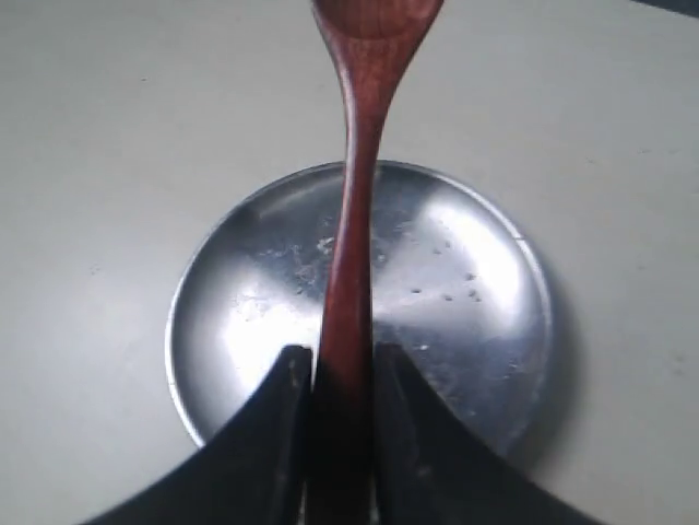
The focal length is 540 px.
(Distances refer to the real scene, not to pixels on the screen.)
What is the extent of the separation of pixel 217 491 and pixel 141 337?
10.57 inches

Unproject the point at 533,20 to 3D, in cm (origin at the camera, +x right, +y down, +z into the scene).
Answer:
(14.3, -16.9, 41.8)

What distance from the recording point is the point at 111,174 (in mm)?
394

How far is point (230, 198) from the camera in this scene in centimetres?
36.2

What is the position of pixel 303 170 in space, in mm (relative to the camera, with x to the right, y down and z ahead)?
(-28, -44, 343)

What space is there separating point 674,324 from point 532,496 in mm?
245

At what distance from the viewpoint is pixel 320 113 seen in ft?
1.300

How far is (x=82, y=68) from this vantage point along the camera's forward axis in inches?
18.77

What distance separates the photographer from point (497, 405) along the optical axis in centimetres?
24.8

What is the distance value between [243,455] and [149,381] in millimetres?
244

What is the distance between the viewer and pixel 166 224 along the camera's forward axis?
1.176 feet

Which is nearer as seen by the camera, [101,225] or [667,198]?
[667,198]

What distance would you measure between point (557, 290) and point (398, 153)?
0.136 metres

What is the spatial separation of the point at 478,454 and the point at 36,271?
353 mm

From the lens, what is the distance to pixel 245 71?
43.9 cm

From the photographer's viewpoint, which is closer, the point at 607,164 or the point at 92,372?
the point at 92,372

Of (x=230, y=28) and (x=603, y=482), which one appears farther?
(x=230, y=28)

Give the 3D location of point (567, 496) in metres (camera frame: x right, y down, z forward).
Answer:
(0.094, 0.109, 0.232)

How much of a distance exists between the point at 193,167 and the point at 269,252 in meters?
0.105

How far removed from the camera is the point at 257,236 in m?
0.327

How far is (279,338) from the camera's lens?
0.291m

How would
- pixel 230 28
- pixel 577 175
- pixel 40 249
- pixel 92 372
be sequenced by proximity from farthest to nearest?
pixel 230 28
pixel 40 249
pixel 577 175
pixel 92 372

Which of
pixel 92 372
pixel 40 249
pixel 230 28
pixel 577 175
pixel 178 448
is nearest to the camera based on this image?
pixel 178 448
